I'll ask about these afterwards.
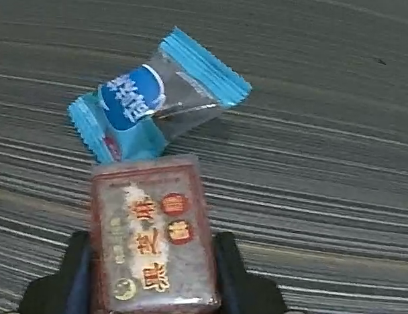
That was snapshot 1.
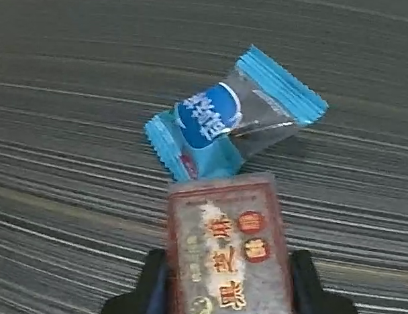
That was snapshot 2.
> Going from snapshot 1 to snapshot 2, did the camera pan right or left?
Left.
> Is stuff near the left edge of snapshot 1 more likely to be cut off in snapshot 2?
No.
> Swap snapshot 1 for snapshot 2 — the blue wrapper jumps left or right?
Right.
